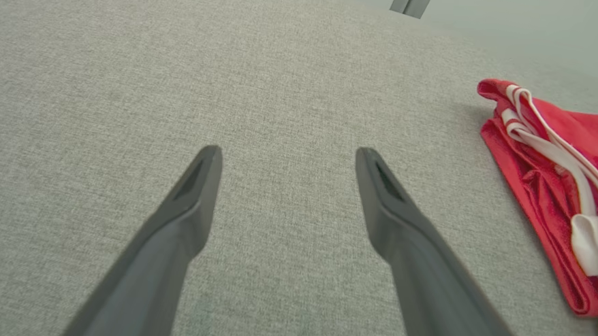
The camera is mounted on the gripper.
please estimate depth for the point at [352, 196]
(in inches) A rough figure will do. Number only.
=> 8
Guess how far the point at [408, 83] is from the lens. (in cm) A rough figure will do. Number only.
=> 29
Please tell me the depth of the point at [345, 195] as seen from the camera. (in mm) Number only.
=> 203
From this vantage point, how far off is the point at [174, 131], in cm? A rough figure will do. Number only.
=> 20
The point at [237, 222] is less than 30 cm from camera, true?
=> Yes
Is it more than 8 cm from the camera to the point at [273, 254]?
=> Yes
